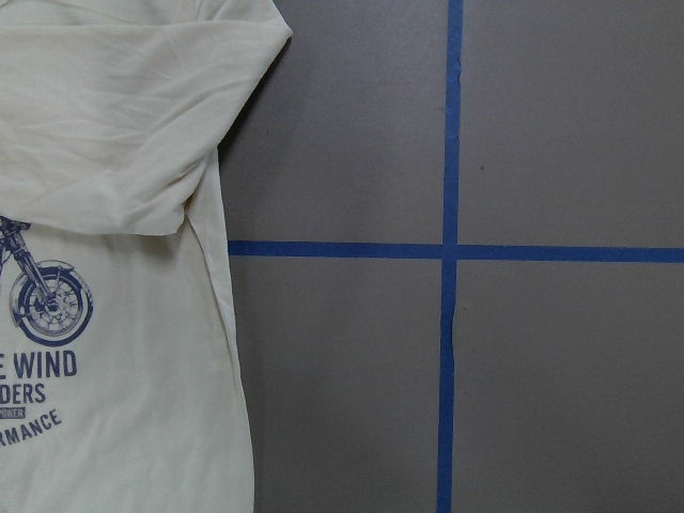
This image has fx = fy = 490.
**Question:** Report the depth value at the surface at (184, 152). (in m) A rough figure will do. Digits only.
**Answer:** 0.30

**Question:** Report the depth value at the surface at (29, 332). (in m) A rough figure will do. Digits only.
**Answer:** 0.32

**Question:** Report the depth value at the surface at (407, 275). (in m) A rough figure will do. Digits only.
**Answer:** 0.33

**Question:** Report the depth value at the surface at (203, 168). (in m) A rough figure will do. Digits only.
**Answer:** 0.30

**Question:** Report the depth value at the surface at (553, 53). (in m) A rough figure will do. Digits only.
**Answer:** 0.34

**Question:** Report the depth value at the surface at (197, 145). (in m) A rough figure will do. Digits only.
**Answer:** 0.30

